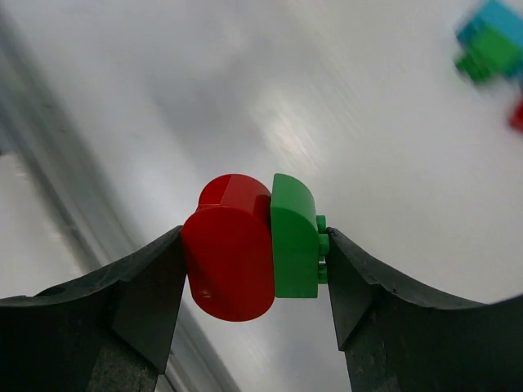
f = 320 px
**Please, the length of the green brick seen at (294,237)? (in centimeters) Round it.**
Roughly 5 centimetres.

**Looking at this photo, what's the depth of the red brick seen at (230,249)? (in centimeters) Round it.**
It's 13 centimetres away.

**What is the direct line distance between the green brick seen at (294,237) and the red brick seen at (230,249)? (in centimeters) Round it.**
roughly 3 centimetres

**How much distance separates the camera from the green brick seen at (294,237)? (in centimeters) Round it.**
About 13 centimetres from the camera.

